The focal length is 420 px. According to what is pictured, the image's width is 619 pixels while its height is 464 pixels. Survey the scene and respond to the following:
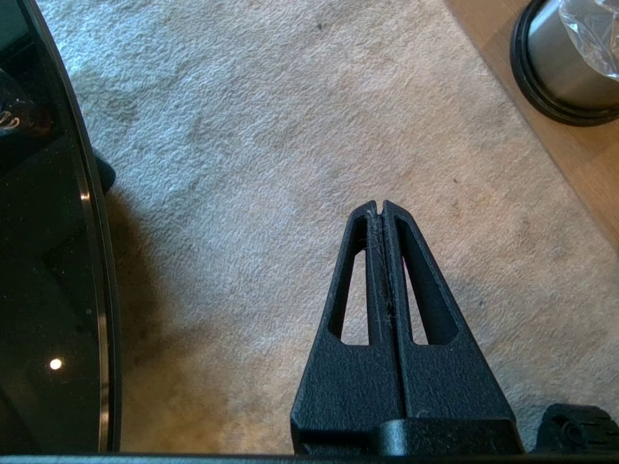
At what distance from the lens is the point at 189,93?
67.3 cm

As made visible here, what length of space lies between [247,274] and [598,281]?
541 millimetres

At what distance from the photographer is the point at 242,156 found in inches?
26.06

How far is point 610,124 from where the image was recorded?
2.058 feet

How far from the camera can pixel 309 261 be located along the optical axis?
0.647m

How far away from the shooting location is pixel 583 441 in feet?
1.681

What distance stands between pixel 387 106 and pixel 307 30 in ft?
0.567

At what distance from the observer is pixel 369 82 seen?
0.653 m

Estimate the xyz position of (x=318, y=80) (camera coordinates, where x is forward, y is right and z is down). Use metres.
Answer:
(0.659, 0.015, -0.234)

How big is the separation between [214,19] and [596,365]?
800 millimetres

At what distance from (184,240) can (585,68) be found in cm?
61.3

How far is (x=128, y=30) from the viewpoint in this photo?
685mm

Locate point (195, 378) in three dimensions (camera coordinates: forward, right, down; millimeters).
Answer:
(651, -172, 223)

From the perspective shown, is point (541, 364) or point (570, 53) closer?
point (570, 53)

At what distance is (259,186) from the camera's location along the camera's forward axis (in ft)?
2.158

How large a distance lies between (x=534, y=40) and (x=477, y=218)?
27.7cm

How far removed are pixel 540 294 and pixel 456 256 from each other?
0.469 ft

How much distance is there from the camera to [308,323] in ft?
2.116

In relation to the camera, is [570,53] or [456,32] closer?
[570,53]

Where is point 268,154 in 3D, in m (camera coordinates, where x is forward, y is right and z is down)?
(0.659, -0.062, -0.118)
